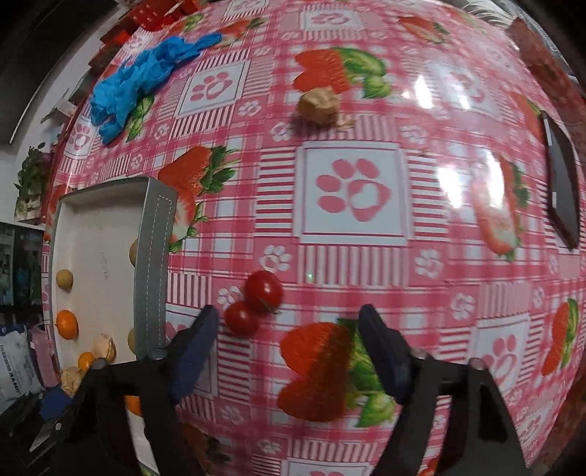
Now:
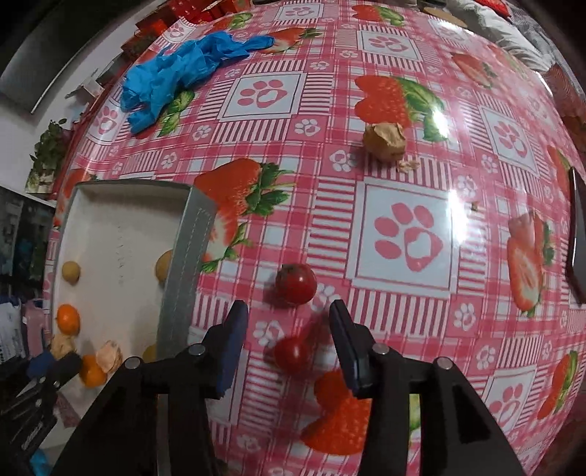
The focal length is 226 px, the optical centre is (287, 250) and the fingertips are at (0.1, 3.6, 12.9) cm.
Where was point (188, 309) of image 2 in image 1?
[161, 288]
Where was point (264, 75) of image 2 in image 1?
[213, 70]
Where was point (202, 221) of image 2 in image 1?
[163, 207]
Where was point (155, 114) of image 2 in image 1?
[121, 123]
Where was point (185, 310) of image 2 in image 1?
[158, 291]
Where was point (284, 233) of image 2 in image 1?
[234, 205]
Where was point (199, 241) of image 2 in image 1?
[162, 226]
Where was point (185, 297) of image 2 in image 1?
[156, 279]
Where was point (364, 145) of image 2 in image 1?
[301, 113]
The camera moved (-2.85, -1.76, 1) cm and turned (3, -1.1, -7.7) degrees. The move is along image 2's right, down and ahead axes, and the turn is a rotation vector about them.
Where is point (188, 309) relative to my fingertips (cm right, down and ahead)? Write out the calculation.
Match in image 1: (161, 288)
Lens distortion: too large to triangulate
Depth by eye: about 14.5 cm
Right of the camera: about -7.0 cm
Down from the camera: about 4.2 cm
From the fingertips = (right, down, depth) - fingertips = (-7.0, 4.2, 14.5) - (0.1, 3.6, 12.9) = (-7.1, 0.6, 1.6) cm
Is that point where the fingertips would close? no
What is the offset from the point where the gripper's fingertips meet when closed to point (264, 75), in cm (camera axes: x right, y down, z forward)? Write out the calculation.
Match in image 1: (213, 70)
Lens distortion: too large to triangulate
Depth by eye: about 18.2 cm
Right of the camera: about -2.4 cm
Down from the camera: about -18.2 cm
From the fingertips = (right, down, depth) - fingertips = (-2.4, -18.2, 18.2) - (0.1, 3.6, 12.9) = (-2.5, -21.8, 5.3) cm
Is that point where the fingertips would close? no
